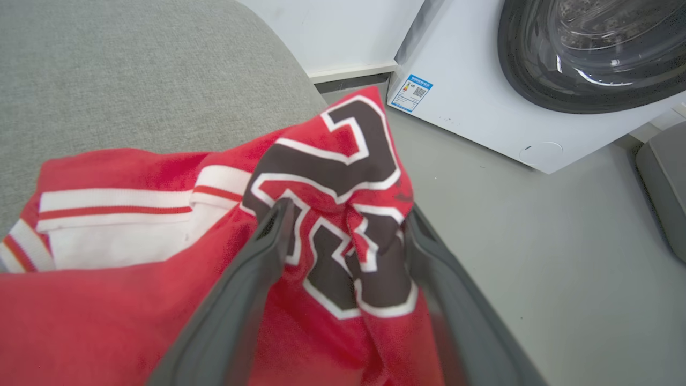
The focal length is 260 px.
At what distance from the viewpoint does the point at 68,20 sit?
18.6cm

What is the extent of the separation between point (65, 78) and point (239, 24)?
15.1 cm

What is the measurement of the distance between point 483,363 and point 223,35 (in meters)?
0.286

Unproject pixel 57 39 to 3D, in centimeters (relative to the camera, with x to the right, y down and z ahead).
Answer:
(-20.0, -10.5, 17.2)

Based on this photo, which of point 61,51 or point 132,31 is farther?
point 132,31

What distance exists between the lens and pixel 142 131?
15.6 cm

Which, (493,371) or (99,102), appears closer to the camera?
(493,371)

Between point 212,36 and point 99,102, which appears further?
point 212,36

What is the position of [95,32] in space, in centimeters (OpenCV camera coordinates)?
(-18.5, -11.7, 18.7)

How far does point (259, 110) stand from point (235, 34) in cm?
10.4

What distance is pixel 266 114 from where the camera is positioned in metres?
0.198

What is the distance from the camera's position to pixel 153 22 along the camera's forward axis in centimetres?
21.2

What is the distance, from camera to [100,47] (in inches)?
7.09

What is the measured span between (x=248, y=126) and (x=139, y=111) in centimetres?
6.6

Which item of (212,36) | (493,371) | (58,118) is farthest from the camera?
(212,36)

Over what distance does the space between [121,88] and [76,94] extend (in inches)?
0.95

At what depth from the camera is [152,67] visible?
18.6cm

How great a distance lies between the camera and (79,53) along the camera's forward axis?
0.171m

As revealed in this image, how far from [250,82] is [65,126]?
0.392ft

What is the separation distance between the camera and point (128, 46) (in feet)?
0.620

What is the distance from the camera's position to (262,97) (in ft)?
0.677

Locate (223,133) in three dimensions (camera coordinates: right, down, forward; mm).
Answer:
(-79, -37, 175)

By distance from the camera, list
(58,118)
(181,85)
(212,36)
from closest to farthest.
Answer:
(58,118), (181,85), (212,36)
